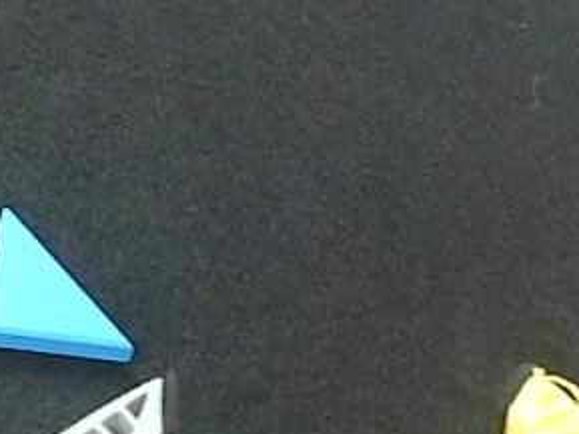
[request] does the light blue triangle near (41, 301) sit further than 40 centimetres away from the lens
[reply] no
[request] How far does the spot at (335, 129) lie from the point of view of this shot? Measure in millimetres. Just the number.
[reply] 265
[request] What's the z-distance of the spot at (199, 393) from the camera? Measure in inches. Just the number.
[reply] 8.1
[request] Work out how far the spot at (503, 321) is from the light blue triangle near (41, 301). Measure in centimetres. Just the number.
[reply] 12.0
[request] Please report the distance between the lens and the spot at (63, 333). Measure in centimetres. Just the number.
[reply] 19.7
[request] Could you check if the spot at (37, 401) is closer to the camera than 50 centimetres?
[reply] yes
